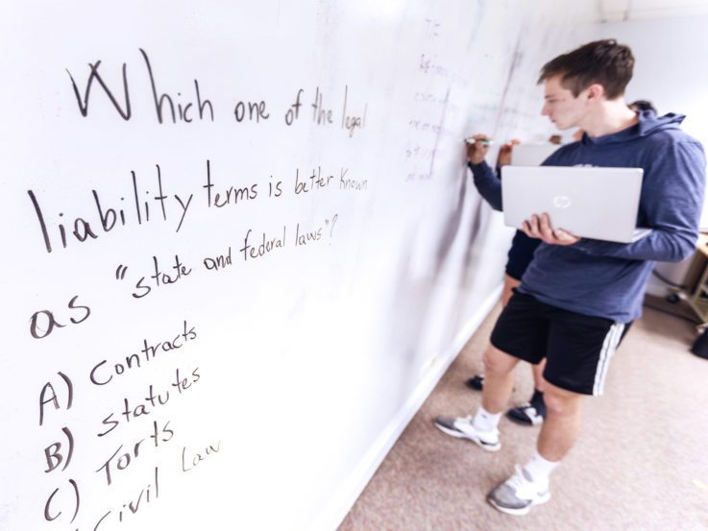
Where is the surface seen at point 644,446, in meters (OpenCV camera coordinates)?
(1.34, 0.83, 1.66)

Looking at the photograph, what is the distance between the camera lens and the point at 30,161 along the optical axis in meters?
0.29

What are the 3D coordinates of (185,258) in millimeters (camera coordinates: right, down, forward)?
(-201, -8, 439)

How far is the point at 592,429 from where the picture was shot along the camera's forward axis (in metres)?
1.72

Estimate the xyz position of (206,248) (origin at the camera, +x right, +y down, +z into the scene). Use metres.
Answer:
(-0.18, -0.02, 0.46)

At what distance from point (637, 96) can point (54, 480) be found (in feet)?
13.5

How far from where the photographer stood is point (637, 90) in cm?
301

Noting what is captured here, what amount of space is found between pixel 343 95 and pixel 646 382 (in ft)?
8.24

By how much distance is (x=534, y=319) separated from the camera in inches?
47.8

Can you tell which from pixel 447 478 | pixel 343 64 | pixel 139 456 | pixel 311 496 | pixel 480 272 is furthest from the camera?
pixel 480 272

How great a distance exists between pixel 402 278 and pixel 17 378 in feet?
2.95

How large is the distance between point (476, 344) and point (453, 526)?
120cm

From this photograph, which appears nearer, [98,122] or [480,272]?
[98,122]

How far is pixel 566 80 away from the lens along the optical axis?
1.04 meters

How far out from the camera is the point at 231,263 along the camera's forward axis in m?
0.50

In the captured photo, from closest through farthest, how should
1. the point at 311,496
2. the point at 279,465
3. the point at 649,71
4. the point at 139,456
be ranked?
the point at 139,456 → the point at 279,465 → the point at 311,496 → the point at 649,71

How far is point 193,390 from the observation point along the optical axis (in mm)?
522

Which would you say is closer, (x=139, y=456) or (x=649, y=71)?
(x=139, y=456)

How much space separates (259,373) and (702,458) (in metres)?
2.10

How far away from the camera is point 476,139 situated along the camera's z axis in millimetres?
1250

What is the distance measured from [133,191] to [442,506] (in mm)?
1418

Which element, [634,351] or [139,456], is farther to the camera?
[634,351]

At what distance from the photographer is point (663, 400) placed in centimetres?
198
